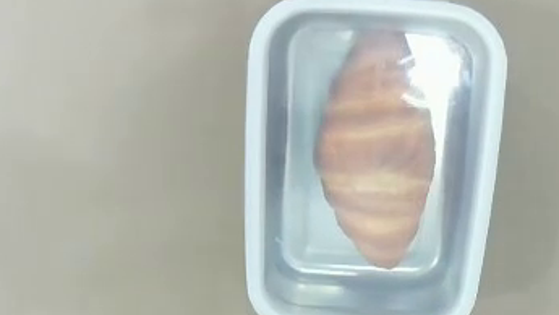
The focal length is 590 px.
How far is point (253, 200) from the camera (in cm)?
33.1
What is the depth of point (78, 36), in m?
0.344
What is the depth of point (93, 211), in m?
0.385
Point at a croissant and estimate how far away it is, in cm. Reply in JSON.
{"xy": [375, 143], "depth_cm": 31.4}
